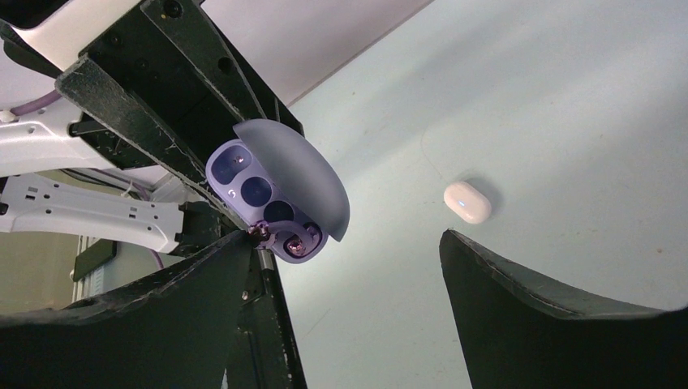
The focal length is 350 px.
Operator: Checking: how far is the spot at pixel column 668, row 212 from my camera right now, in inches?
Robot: 14.3 in
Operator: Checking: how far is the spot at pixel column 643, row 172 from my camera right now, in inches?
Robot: 15.2 in
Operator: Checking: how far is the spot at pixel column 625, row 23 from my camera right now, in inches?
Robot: 17.9 in
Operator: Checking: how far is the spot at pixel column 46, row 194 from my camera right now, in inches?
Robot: 16.0 in
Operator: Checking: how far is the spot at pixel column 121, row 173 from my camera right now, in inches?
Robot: 31.5 in
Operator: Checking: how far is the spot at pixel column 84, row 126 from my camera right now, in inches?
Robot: 11.0 in
